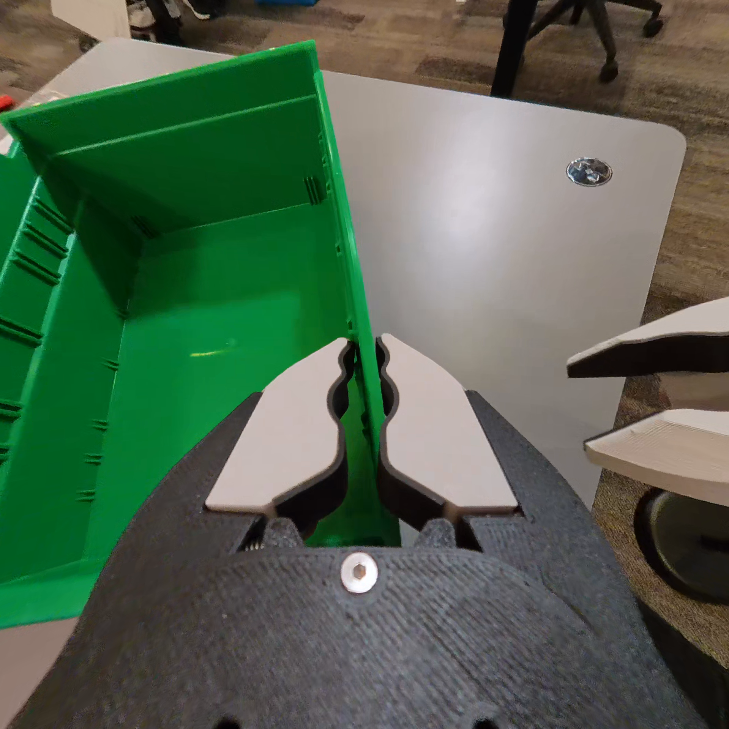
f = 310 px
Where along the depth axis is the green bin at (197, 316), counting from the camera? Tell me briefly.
Looks like 9.7 inches.

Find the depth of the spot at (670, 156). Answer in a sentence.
It's about 10.0 inches away.

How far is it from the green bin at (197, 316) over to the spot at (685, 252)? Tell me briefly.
56.6 inches or so.

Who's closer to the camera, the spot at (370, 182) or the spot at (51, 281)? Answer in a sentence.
The closer one is the spot at (51, 281).

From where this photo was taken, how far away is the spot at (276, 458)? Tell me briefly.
Around 2.9 inches.

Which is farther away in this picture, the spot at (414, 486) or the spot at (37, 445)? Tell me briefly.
the spot at (37, 445)

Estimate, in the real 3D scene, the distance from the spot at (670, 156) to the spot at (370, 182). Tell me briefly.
Approximately 9.8 inches.

